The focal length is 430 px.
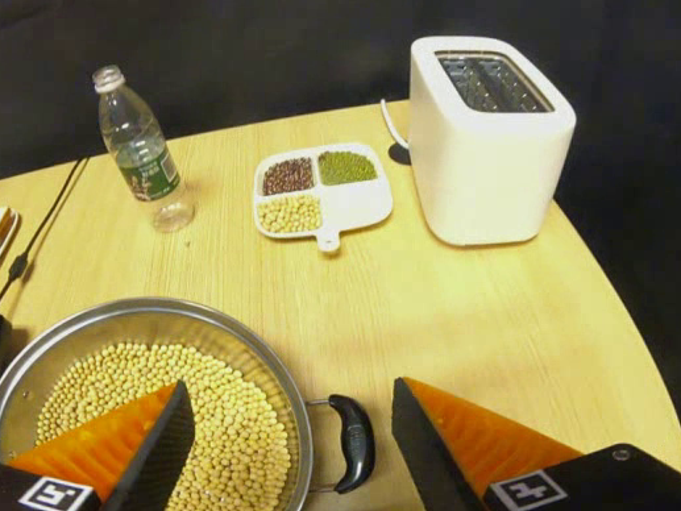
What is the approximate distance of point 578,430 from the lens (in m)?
0.289

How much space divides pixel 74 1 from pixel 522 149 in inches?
27.57

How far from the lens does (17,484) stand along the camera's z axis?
64mm

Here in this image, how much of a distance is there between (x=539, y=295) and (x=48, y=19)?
84.4cm

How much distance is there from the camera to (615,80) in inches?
24.96

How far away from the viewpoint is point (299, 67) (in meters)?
0.664

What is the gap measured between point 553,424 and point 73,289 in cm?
55.5

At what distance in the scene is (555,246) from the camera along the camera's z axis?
1.386 feet

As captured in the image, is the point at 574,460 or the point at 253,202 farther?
the point at 253,202

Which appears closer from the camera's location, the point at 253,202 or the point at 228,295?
the point at 228,295

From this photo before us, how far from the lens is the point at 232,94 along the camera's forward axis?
686 mm

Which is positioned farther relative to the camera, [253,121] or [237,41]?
[253,121]

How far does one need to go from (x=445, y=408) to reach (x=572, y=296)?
312mm

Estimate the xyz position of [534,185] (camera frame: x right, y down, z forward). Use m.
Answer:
(0.180, -0.068, 0.356)

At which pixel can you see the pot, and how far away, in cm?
(237, 440), 29.7 cm

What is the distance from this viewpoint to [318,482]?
0.294 metres

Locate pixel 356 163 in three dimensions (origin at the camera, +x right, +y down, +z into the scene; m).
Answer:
(0.022, -0.133, 0.534)

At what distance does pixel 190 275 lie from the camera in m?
0.463
